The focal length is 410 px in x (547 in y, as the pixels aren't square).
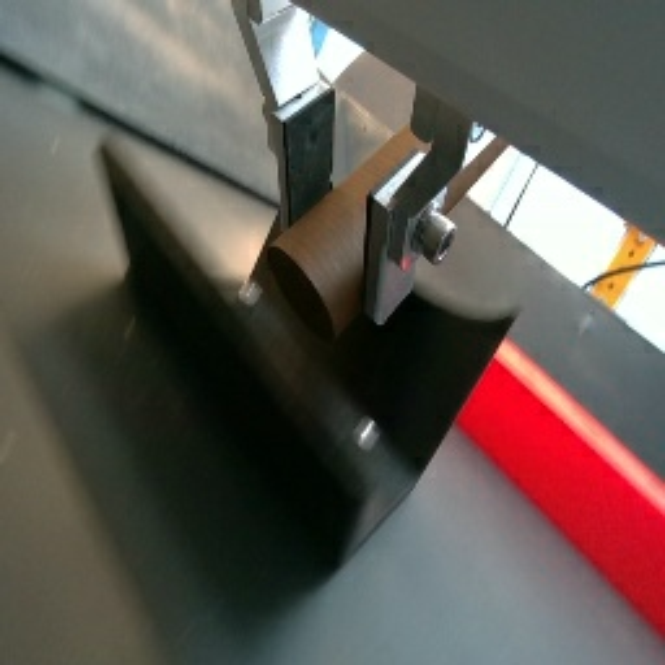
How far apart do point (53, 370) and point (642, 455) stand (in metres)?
0.596

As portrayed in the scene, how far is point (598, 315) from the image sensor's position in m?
0.524

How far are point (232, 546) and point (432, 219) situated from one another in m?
0.083

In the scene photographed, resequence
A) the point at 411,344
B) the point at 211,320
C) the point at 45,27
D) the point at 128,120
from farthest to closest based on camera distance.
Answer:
the point at 128,120, the point at 45,27, the point at 411,344, the point at 211,320

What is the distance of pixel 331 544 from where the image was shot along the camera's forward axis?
114mm

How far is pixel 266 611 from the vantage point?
0.095 metres

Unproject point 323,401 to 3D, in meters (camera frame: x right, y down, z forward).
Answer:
(-0.001, 0.022, 0.176)

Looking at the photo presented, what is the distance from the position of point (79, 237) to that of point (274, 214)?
11.58 inches

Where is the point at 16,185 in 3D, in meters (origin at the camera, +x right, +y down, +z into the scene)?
(-0.123, -0.044, 0.160)

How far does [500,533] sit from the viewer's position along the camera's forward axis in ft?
0.695

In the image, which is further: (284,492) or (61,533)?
(284,492)

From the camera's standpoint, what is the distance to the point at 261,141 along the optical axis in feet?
1.494

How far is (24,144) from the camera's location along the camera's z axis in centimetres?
19.0

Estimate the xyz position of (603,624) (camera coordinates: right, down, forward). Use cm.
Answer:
(14.6, 11.5, 21.0)

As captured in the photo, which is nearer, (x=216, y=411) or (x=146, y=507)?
(x=146, y=507)

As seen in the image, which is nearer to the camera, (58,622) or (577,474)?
(58,622)

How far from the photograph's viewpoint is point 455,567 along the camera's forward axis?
161mm

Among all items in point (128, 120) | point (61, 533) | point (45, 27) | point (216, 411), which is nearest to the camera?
point (61, 533)

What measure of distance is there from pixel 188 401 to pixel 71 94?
9.32 inches

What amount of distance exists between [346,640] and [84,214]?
167 mm

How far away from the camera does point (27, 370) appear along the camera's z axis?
0.101 meters

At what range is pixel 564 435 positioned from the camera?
272 millimetres

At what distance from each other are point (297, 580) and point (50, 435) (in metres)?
0.066
